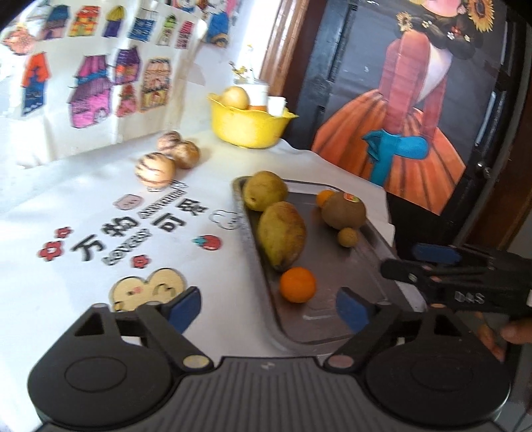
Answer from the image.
between the kiwi at (342, 210) and the orange at (298, 282), the smaller one irl is the orange.
the grey metal tray at (309, 329) is the destination; in depth from the camera, the small brown ball-like fruit at (348, 237) goes closer
Along the camera's depth axis, the grey metal tray at (309, 329) relative to the kiwi at (342, 210) is closer.
Along the image's vertical axis, the kiwi at (342, 210) is displaced from the orange at (298, 282) in this direction: up.
Distance to the camera of the orange at (298, 282), compared with the kiwi at (342, 210): closer.
